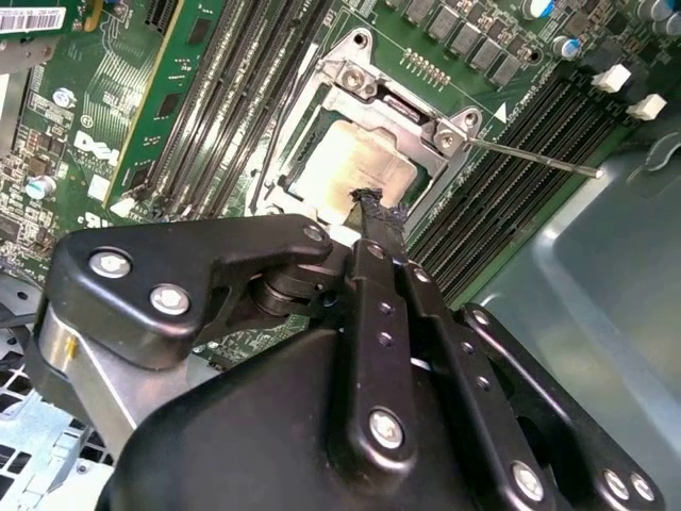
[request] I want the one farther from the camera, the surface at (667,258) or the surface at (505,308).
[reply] The surface at (505,308)
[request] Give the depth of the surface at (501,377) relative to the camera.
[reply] 10.6 cm
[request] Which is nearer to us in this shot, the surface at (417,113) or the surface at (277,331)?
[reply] The surface at (417,113)
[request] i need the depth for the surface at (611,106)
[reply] 16.3 cm
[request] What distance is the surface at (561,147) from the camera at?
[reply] 18.2 cm
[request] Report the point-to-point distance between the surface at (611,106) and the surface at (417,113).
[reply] 7.4 cm
